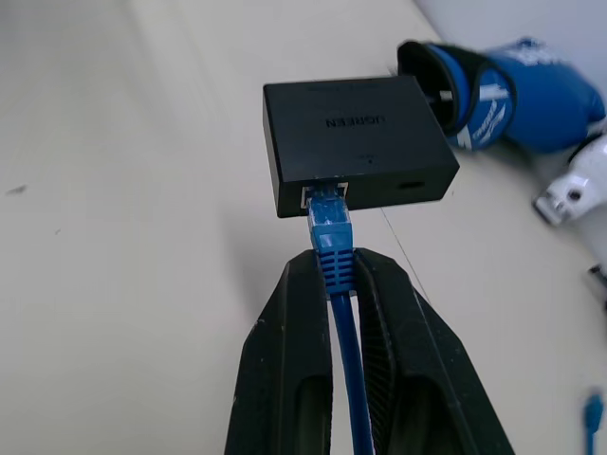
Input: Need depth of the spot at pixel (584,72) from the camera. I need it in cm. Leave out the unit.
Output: 41.0
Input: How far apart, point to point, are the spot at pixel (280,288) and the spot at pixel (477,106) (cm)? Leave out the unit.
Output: 32.8
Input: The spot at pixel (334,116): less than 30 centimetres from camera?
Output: yes
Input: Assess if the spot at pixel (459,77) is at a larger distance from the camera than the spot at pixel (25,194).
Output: yes
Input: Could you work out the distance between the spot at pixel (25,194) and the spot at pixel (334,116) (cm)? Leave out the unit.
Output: 15.0
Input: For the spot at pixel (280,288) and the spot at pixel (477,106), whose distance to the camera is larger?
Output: spot at pixel (477,106)
